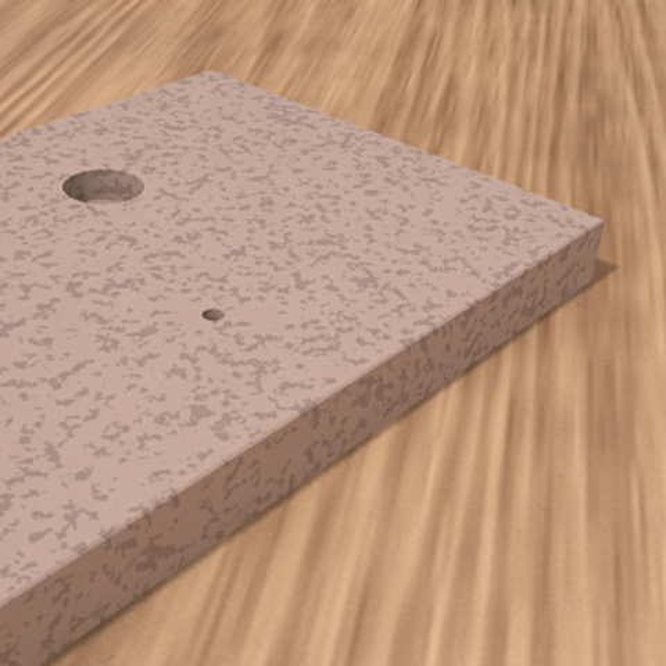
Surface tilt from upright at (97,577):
0°
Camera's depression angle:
32°
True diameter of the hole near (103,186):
19 mm
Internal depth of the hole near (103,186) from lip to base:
8 mm
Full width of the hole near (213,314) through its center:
5 mm
